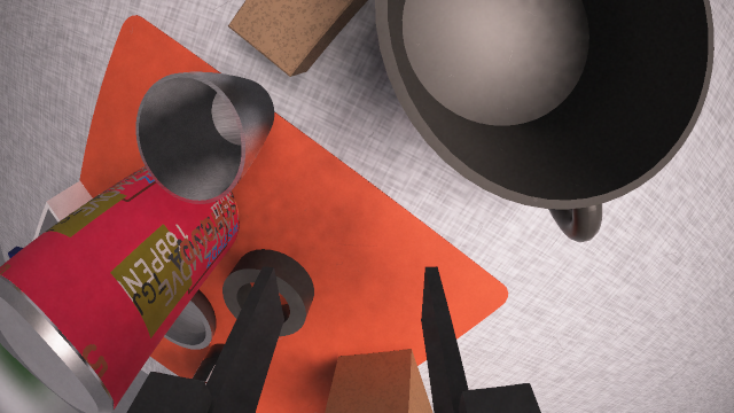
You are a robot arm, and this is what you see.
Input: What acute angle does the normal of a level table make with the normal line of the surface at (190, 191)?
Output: 85 degrees
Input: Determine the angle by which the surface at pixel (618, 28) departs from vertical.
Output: 1 degree
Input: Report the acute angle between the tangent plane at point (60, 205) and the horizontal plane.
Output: 90 degrees
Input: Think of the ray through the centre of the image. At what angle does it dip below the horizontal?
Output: 63 degrees
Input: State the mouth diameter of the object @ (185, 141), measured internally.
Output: 47 mm
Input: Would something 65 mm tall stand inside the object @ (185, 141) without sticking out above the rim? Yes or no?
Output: No
